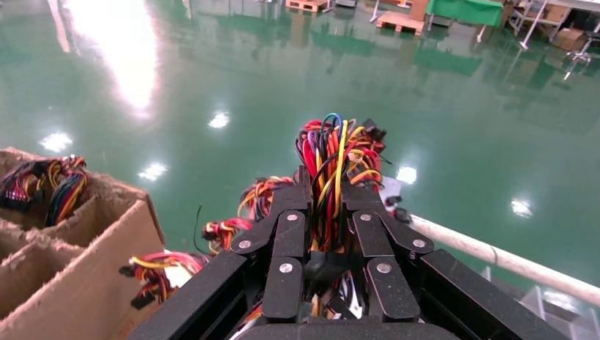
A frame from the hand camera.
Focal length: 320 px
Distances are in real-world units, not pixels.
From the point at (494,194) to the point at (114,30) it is 4.25 meters.
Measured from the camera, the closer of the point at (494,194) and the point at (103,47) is the point at (494,194).
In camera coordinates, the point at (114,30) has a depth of 3.74 meters.
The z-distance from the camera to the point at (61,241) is 0.39 meters.
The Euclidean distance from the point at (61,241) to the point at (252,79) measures 2.90 meters.
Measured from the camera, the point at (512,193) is 2.18 meters away.
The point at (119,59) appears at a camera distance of 3.10 meters.
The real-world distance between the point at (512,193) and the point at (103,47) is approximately 3.93 meters.
